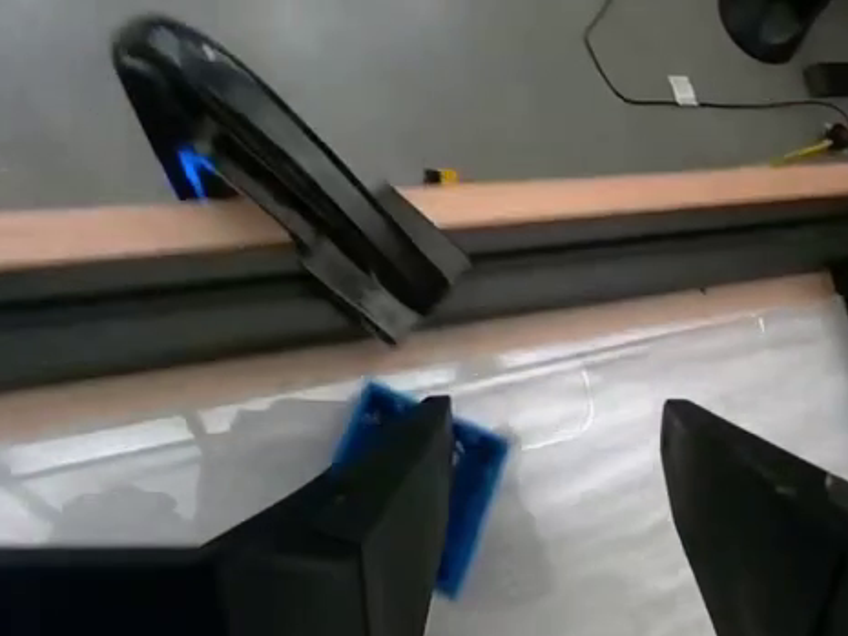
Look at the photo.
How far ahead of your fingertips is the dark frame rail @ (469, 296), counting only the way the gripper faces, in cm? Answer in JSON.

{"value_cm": 3.4}

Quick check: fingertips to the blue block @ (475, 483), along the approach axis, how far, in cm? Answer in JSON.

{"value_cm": 0.5}

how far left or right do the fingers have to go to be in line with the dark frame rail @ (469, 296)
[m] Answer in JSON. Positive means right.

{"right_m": -0.019}

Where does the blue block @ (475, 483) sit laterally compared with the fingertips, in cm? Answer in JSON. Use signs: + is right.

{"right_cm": -1.7}

